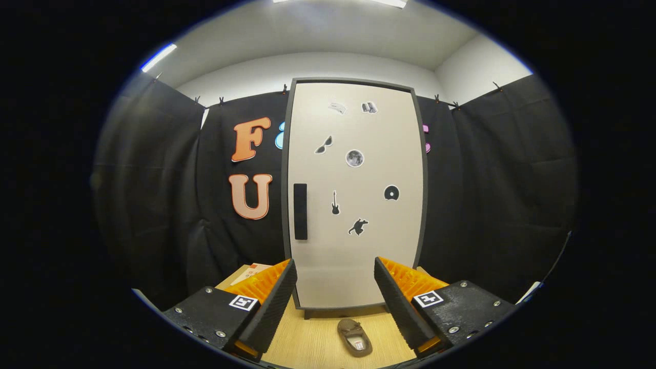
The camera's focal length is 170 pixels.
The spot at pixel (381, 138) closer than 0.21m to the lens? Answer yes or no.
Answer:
no
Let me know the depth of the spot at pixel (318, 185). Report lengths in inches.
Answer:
16.5in
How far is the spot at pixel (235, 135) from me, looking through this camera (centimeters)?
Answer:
88.8cm
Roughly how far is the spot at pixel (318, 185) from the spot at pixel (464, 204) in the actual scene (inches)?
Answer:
41.2in
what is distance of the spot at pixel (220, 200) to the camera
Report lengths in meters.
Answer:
0.890m
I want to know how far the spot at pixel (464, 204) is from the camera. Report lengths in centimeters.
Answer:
88.0cm
